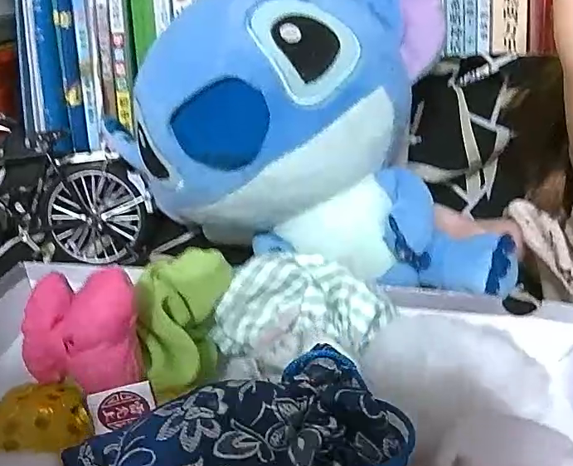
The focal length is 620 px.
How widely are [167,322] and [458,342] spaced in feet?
0.369

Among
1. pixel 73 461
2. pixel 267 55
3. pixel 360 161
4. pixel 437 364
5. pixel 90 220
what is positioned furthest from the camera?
pixel 90 220

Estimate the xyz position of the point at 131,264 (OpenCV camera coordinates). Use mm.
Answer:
(-100, 19, 393)

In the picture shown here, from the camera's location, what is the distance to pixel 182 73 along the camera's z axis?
27.4 cm

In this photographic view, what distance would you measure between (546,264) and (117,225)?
0.261m

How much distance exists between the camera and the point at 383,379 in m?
0.219

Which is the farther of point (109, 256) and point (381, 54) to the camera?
point (109, 256)

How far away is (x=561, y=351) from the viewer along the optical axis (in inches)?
10.56

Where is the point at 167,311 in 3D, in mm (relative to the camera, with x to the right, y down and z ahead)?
(-45, 29, 231)

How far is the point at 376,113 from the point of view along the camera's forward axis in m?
0.279

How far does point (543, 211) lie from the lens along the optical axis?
1.105 ft

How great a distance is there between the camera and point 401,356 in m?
0.228

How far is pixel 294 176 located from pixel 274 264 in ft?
0.158

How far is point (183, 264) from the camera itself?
247 millimetres

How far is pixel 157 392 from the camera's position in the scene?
0.711ft

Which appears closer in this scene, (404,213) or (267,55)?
(267,55)

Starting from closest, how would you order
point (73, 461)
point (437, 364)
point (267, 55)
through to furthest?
point (73, 461)
point (437, 364)
point (267, 55)

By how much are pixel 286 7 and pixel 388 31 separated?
0.052 m

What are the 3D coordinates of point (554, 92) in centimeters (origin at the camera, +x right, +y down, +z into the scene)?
(14.4, -8.0, 30.8)

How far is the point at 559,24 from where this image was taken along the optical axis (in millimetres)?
265

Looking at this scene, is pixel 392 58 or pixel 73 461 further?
pixel 392 58

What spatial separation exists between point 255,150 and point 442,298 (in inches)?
4.26

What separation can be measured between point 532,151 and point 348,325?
0.181m
